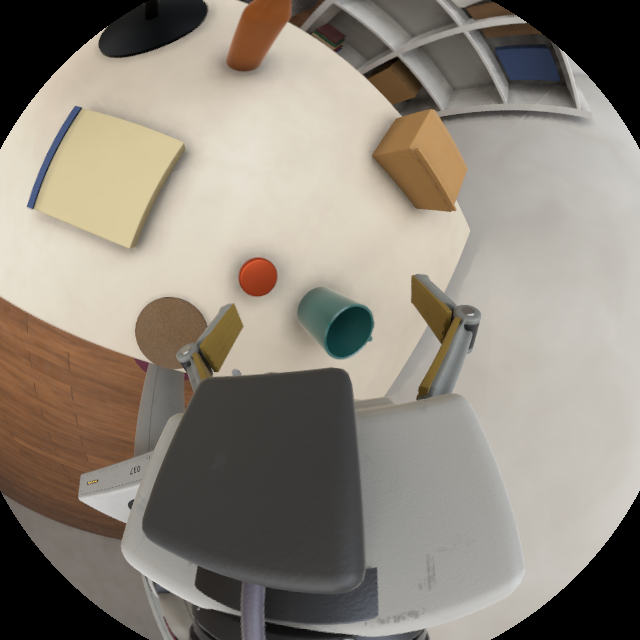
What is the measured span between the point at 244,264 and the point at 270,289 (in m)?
0.049

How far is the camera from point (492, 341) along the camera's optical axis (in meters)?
0.475

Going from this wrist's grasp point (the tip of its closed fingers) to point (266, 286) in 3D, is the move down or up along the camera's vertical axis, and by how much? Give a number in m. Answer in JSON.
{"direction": "up", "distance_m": 0.029}

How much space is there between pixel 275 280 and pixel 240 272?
0.048 m

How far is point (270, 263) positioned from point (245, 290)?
0.154ft

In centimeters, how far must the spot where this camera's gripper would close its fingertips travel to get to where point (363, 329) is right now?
17.7

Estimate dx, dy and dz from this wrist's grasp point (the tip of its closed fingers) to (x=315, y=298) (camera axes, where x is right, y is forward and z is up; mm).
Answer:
(-8, 151, 17)

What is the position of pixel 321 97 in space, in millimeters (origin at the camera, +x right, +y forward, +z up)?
(2, 215, 349)

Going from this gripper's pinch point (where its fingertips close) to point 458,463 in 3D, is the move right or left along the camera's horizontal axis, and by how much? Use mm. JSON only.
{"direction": "right", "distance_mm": 27}

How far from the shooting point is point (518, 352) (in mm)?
406

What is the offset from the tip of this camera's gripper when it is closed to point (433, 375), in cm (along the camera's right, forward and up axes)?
(4.3, -9.7, -3.6)

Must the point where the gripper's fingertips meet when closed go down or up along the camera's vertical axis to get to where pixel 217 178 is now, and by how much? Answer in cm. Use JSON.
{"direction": "up", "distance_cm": 16.6}

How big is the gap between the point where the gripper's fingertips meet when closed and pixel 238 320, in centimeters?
7.2

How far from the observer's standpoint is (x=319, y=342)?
300mm

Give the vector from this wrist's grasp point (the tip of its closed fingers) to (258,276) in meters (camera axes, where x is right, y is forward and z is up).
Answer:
(-0.080, 0.095, 0.040)

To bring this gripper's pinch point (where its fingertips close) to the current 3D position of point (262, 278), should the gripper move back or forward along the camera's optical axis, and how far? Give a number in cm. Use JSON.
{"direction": "forward", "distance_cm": 9.8}

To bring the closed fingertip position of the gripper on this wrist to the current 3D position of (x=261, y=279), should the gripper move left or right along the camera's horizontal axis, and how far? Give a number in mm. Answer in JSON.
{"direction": "left", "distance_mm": 77}

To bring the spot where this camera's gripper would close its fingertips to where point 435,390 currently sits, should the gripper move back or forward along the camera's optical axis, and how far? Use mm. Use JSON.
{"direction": "back", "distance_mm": 100}

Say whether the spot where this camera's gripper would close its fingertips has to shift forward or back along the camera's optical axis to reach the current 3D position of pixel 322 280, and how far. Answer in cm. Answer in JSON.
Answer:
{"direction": "forward", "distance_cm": 18.5}

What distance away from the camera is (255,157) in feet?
0.743
